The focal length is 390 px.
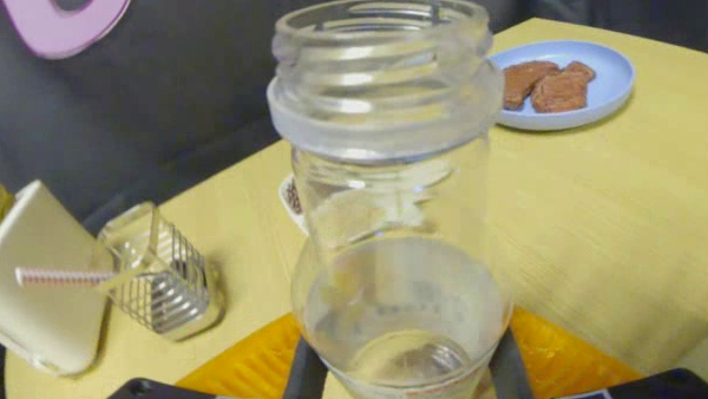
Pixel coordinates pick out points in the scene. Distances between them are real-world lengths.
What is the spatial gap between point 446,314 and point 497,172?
25.7cm

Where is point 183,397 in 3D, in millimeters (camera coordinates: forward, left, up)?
(79, 45, -58)

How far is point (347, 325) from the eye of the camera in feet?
0.337

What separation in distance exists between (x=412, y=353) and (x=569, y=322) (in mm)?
158

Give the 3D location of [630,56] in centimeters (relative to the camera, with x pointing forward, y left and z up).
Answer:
(43.4, -41.3, 24.1)

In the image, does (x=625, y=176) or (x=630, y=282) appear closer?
(x=630, y=282)

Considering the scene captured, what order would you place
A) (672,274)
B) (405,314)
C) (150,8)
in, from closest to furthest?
(405,314) → (672,274) → (150,8)

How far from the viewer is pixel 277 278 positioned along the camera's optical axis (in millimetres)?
303

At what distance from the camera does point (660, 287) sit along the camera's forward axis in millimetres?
190

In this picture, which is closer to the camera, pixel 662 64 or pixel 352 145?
pixel 352 145

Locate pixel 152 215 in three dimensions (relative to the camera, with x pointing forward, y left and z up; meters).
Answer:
(0.284, 0.163, -0.019)

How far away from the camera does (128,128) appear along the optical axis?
21.45 inches

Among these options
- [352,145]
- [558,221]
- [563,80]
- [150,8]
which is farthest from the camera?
[150,8]

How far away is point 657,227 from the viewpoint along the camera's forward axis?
8.84 inches

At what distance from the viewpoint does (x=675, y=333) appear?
0.531 feet

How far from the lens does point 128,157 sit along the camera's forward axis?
572mm

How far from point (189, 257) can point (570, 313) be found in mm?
288

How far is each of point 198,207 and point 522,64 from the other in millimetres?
439

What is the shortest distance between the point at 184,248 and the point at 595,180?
0.355 meters

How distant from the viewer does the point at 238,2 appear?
0.496 meters

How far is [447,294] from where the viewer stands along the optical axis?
9.7 centimetres

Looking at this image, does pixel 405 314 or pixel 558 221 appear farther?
pixel 558 221

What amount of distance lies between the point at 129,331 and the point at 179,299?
0.090 meters
